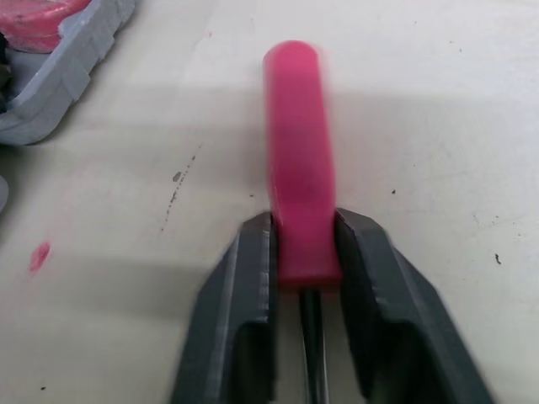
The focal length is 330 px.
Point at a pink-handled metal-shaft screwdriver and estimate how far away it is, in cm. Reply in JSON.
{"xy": [295, 126], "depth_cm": 10.5}
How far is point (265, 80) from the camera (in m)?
0.118
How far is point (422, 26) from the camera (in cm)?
13.3
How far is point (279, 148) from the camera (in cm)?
10.3
